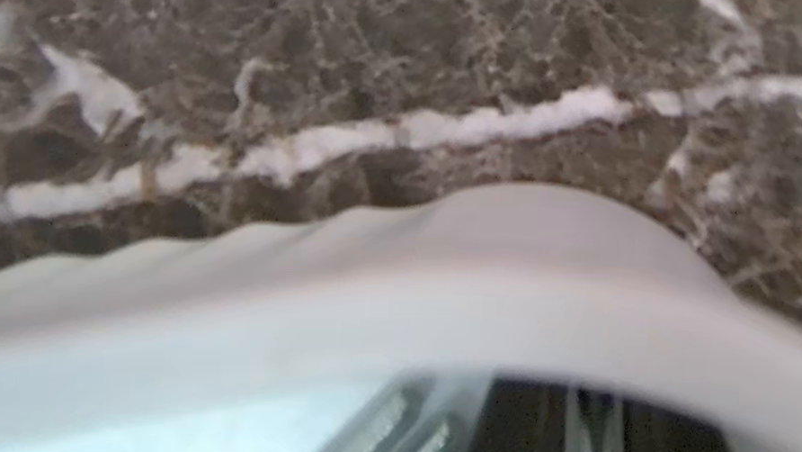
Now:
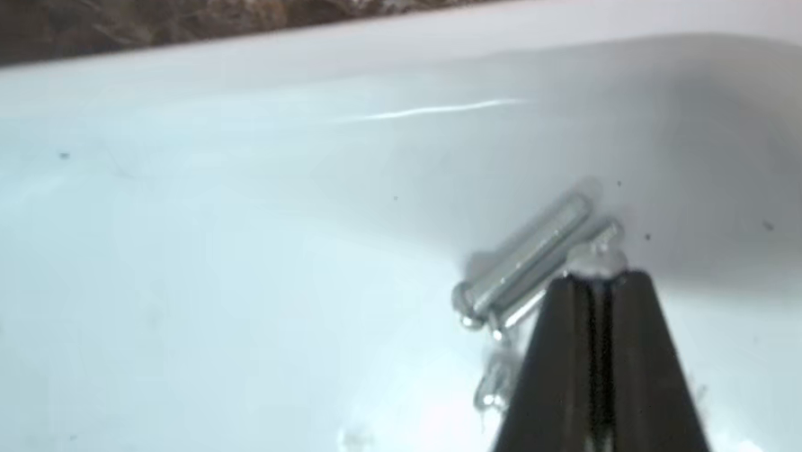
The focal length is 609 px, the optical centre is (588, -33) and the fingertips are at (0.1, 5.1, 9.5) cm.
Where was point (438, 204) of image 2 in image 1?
[216, 419]
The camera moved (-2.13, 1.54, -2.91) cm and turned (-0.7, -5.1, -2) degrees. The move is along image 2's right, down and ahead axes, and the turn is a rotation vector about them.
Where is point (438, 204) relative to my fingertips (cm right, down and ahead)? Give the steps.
In image 1: (216, 419)
Lens distortion: small
Corrected for the turn = (216, 419) rotated by (0.7, 5.1, 2) degrees = (275, 374)
Parallax in y = 374 - 204 = 170 px
Pixels from centre = 374 - (-33) = 407 px
Depth = (focal length × move down - pixels from centre × move ahead) / parallax = (609 × 1.54 - 407 × (-2.91)) / 170 = (937.86 - (-1184.37)) / 170 = 2122.23 / 170 = 12.5 cm
Right of the camera ≈ -3.1 cm
Down from the camera ≈ 4.5 cm
From the fingertips = (right, down, depth) - fingertips = (-3.1, 4.5, 12.5) - (0.1, 5.1, 9.5) = (-3.2, -0.6, 3.0) cm
Would the fingertips close on that exact spot? no
